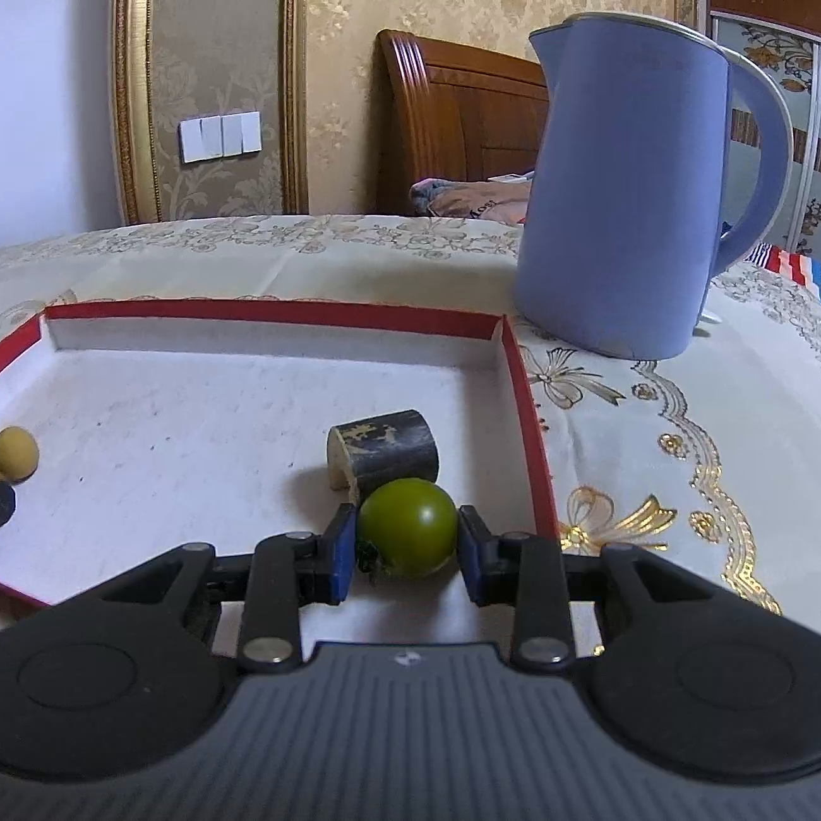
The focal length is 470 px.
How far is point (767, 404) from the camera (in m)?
0.25
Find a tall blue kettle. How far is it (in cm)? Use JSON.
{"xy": [624, 246], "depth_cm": 26.2}
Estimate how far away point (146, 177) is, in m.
0.73
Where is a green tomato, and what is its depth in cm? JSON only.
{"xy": [410, 520], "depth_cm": 12.6}
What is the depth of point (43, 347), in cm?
25.9
